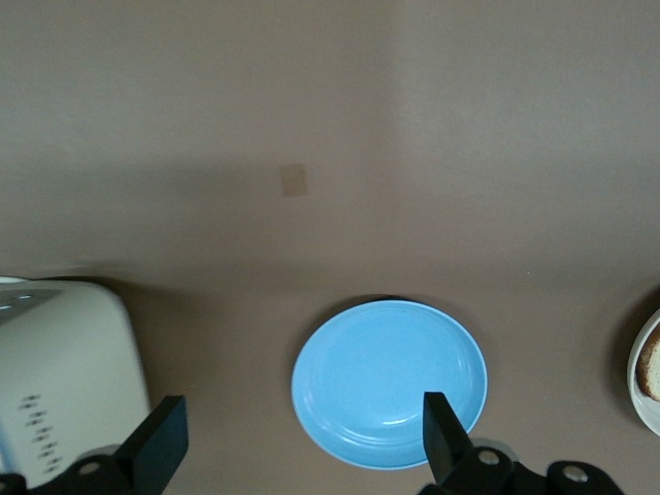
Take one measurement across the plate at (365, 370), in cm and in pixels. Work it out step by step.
Physical span ≈ 19.6 cm
Edges: (311, 437), (463, 329)
Span in pixels = √((463 - 311)² + (437 - 329)²) = 186 px
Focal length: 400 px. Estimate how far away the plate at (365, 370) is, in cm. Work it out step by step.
Distance from the camera = focal length × physical span / span in pixels = 400 × 19.6 / 186 = 42.2 cm
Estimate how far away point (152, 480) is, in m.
0.120
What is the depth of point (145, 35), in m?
0.344
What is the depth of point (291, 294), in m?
0.406
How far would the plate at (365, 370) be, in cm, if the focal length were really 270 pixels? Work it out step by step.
Distance from the camera = focal length × physical span / span in pixels = 270 × 19.6 / 186 = 28.5 cm
